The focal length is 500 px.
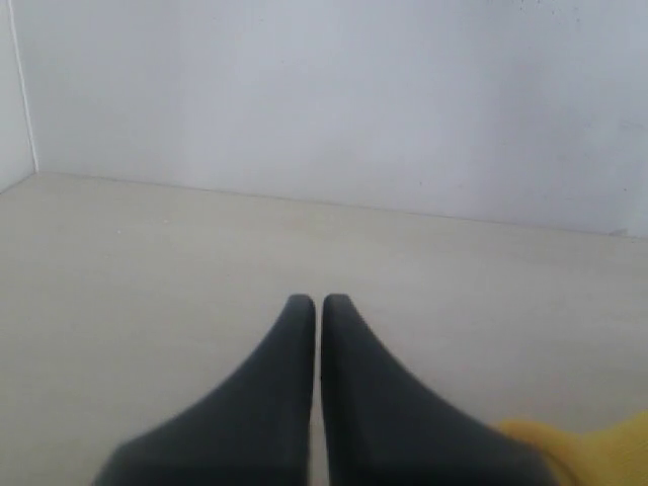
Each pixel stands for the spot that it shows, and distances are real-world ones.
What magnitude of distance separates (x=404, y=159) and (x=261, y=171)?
200 millimetres

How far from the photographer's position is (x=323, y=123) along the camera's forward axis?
0.663 metres

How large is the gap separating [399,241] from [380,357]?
1.782ft

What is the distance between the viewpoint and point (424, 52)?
0.599 meters

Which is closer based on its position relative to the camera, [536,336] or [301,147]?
[536,336]

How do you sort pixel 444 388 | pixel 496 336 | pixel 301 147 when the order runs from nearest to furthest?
1. pixel 444 388
2. pixel 496 336
3. pixel 301 147

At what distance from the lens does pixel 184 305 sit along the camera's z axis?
0.474 metres

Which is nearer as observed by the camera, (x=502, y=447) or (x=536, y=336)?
(x=502, y=447)

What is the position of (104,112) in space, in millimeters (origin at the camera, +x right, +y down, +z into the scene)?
(-298, -148, 689)

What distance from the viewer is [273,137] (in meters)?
0.679

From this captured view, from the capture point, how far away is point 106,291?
488 mm

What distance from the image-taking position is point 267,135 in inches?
26.69

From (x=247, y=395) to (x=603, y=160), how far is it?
2.277 ft

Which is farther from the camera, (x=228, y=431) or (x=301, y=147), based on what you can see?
(x=301, y=147)

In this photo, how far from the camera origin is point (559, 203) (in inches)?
26.91

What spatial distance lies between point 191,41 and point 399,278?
38.6 cm

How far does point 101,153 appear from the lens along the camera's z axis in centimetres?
71.9

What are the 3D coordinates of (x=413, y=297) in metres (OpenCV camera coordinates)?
(0.094, 0.079, 0.514)

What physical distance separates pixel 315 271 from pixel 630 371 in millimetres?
304

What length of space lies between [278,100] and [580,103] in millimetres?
374

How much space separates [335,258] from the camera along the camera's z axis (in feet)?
1.883

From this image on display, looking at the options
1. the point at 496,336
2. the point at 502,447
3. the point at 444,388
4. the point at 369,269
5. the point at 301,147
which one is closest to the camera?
the point at 502,447

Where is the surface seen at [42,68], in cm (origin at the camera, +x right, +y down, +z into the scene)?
(-37.2, -20.2, 66.9)
